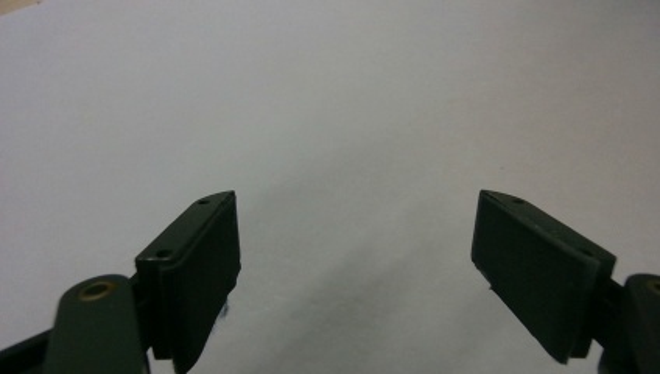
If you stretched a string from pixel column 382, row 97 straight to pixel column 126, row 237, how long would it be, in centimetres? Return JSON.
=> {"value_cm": 15.4}
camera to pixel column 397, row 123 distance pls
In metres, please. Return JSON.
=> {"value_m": 0.187}
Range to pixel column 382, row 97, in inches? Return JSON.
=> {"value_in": 7.8}
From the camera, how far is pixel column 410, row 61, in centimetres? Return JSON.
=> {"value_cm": 21.6}
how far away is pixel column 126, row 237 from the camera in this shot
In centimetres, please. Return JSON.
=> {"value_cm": 15.9}
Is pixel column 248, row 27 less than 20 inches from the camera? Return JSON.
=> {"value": true}
